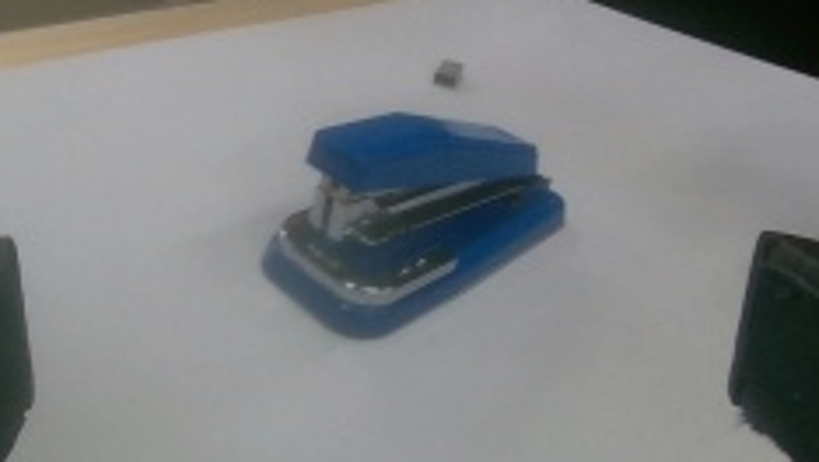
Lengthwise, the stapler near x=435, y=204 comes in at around 11.0 centimetres.
